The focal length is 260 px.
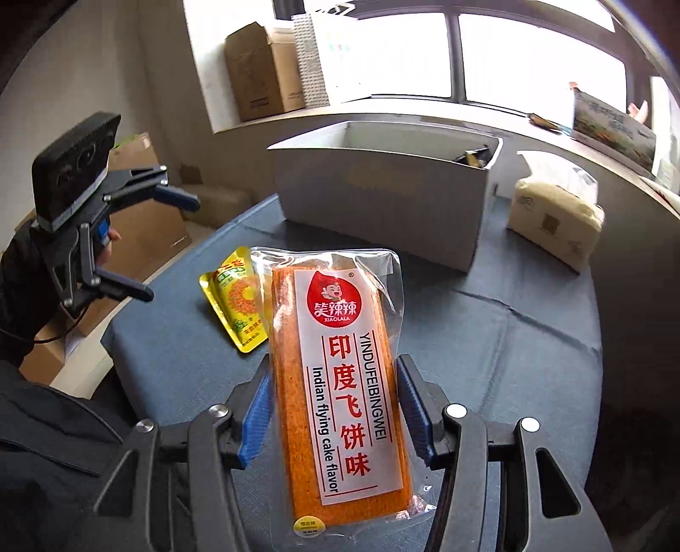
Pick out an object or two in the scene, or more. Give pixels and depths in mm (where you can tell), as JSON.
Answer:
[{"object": "tissue pack", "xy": [557, 225]}, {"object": "orange snack pack", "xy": [340, 382], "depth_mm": 104}]

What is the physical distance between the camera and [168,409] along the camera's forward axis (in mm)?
193

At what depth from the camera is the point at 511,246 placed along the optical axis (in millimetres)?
288

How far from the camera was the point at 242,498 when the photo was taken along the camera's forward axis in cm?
13.7

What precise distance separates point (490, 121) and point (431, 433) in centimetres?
58.6

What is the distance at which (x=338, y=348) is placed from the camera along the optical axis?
4.35 inches

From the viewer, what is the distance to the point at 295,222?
391 millimetres

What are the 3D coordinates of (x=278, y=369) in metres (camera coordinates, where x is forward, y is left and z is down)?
(0.104, 0.024, 0.031)

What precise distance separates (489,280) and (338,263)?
20.4 cm

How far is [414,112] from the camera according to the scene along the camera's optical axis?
16.91 inches

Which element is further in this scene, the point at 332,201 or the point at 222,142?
the point at 222,142

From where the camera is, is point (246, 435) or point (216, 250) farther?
point (216, 250)

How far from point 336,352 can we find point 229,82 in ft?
3.628

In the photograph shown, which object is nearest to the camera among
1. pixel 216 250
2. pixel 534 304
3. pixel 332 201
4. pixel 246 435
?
pixel 246 435

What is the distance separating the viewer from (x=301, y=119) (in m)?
0.552

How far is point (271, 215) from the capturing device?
423 millimetres

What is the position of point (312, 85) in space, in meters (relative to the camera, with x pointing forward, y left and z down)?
(0.698, 0.078, -0.732)

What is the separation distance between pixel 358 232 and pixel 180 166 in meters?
1.280
